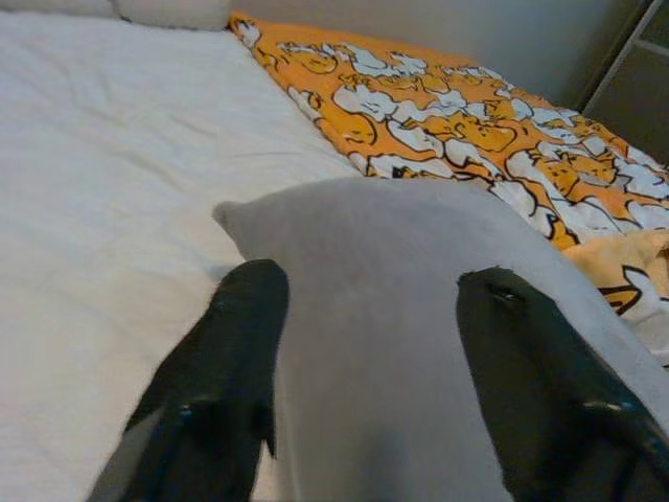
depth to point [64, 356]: 0.293 metres.
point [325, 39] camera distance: 1.065 metres.
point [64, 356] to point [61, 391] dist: 0.028 metres.
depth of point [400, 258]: 0.249 metres.
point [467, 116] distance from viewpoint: 0.904 metres.
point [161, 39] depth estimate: 0.824 metres.
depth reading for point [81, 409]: 0.269 metres.
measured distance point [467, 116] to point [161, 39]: 0.637 metres.
